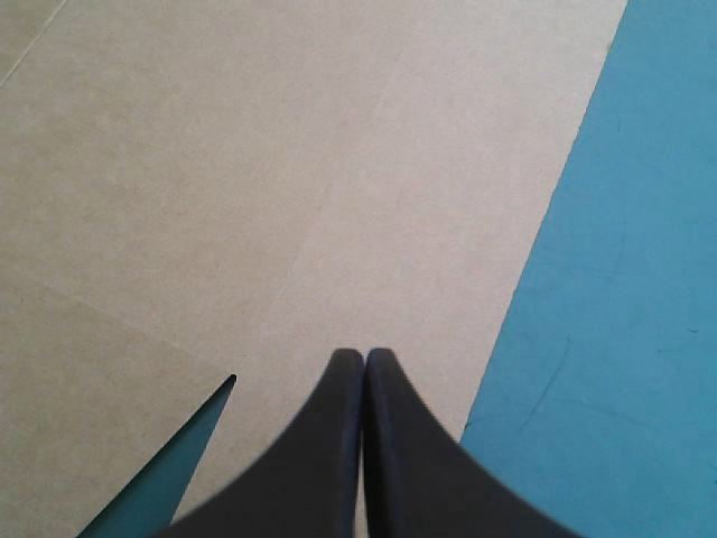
Prompt: the depth at the spot at pixel column 147, row 326?
Response: Roughly 25.5 cm

Prompt: What's the distance between the spot at pixel column 409, row 90 and the spot at pixel column 281, row 458?
Response: Roughly 24.5 cm

Prompt: Which object has the greater depth, the spot at pixel column 465, row 239 or the spot at pixel column 281, row 458?
Response: The spot at pixel column 465, row 239

Prompt: Is the spot at pixel column 409, row 90 nearer to the point the photo was taken from than the spot at pixel column 586, row 471?
Response: No

Prompt: What's the range from the camera to the spot at pixel column 430, row 359?
Response: Roughly 25.0 cm

Prompt: Where along the depth axis is the spot at pixel column 655, row 150, counting from the camera?
Response: Roughly 28.1 cm

